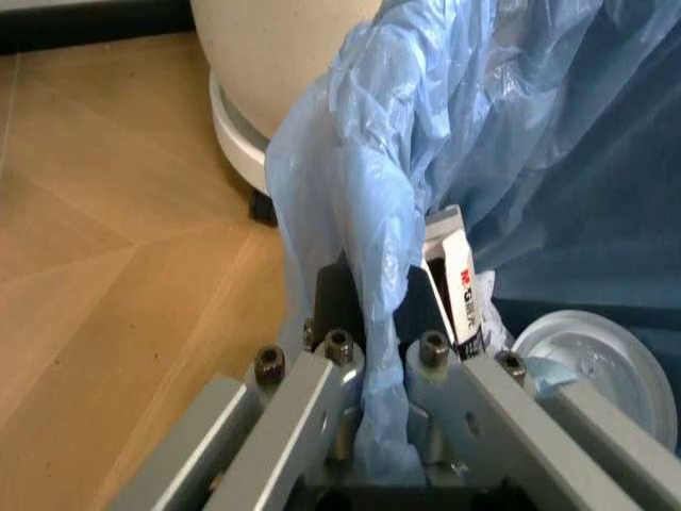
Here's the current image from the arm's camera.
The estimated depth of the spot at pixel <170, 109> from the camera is 66.0 cm.
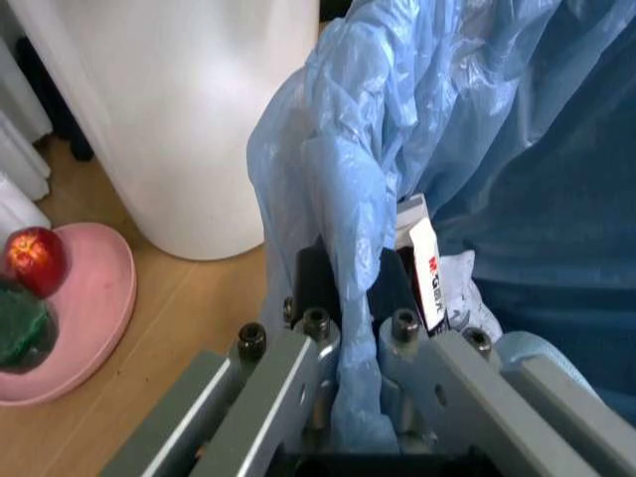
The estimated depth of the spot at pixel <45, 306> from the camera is 42.9 cm.
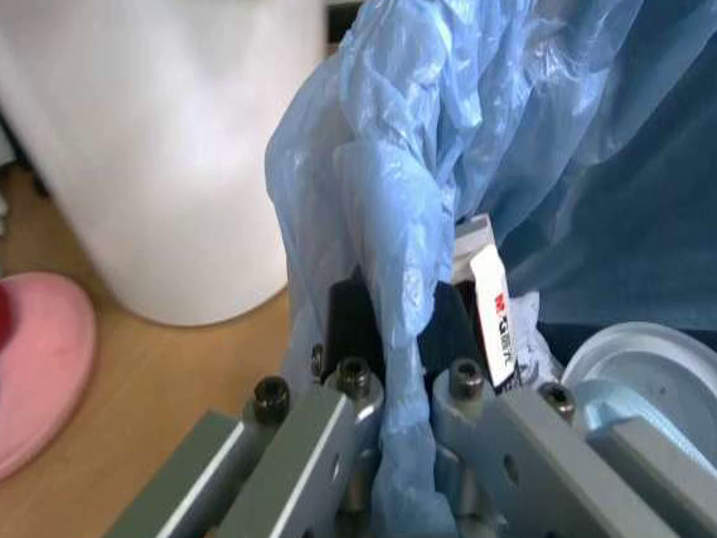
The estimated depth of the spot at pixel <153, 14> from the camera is 28.5 cm.
